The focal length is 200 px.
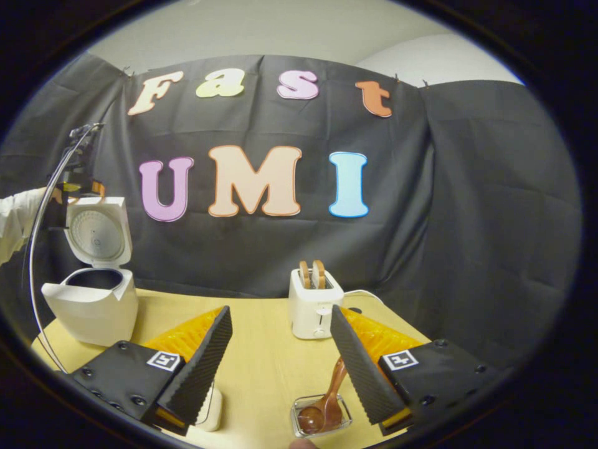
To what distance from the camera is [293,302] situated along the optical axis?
51.7 cm

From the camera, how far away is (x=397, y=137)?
0.849 m

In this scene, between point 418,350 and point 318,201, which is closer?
point 418,350

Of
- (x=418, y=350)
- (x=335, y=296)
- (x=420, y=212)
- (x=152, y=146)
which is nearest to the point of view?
(x=418, y=350)

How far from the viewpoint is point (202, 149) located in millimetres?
686

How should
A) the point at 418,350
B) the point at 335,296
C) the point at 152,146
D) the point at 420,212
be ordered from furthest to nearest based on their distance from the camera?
the point at 420,212
the point at 152,146
the point at 335,296
the point at 418,350

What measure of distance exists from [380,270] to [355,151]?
0.618 m

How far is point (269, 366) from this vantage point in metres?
0.346

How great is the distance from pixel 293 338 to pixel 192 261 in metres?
0.542

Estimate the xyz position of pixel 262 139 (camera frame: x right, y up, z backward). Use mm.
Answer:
(-142, 392, -733)

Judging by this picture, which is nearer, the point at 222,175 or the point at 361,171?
the point at 222,175

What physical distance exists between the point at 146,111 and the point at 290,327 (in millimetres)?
1204

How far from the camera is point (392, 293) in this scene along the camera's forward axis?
2.824ft

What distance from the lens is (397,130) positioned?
850mm

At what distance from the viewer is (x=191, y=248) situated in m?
0.729

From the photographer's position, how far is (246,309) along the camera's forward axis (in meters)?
0.602

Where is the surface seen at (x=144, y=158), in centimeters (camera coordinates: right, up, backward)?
(-66.8, 33.6, -63.3)

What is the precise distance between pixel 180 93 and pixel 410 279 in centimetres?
153.6

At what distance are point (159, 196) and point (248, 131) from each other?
0.479m

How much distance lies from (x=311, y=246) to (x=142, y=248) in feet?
2.454

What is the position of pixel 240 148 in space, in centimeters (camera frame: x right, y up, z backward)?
(-22.6, 34.6, -71.7)

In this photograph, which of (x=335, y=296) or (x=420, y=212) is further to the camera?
(x=420, y=212)

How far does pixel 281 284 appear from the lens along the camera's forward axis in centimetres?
81.1
